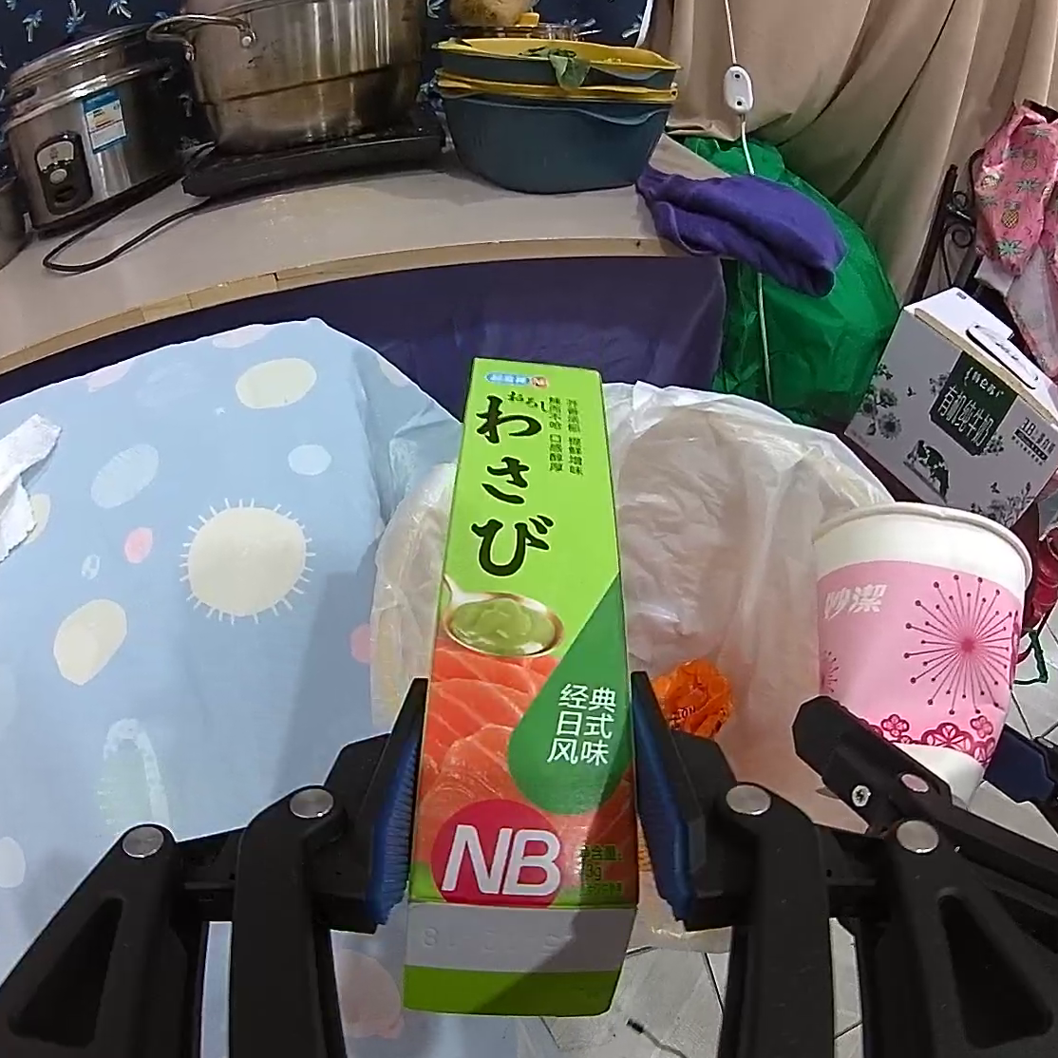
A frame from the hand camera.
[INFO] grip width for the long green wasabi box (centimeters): 3.7
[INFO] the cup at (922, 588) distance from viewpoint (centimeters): 13.7
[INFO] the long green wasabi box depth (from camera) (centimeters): 8.5
